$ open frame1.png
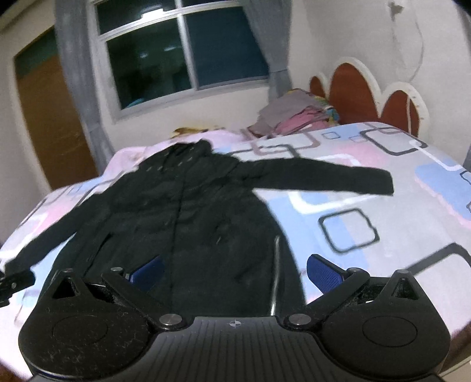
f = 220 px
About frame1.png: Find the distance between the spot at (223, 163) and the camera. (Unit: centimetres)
From where the picture was taken, the spot at (223, 163) is about 65.0 centimetres away.
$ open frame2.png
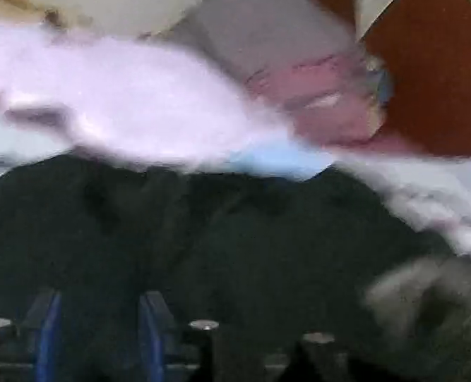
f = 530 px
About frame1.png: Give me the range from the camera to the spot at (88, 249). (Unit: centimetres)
Measured from the camera, the spot at (88, 249) is 37.9 centimetres away.
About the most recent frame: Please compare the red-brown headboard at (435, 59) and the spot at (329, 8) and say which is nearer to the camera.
Out of the red-brown headboard at (435, 59) and the spot at (329, 8), closest to the camera is the red-brown headboard at (435, 59).
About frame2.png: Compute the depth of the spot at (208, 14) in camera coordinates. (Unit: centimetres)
The depth of the spot at (208, 14) is 165.7 centimetres.
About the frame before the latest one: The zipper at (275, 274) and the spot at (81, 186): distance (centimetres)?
In the real scene, the zipper at (275, 274) and the spot at (81, 186) are separated by 89.9 centimetres, point to point.
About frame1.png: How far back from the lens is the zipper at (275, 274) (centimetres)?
The distance from the camera to the zipper at (275, 274) is 30.2 centimetres.
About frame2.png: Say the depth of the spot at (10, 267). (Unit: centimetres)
The range from the camera to the spot at (10, 267) is 27.9 centimetres.
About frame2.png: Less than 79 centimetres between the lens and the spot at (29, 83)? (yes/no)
yes
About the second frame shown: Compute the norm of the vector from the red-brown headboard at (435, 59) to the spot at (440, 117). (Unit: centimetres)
The real-world distance between the red-brown headboard at (435, 59) and the spot at (440, 117) is approximately 18.2 centimetres.
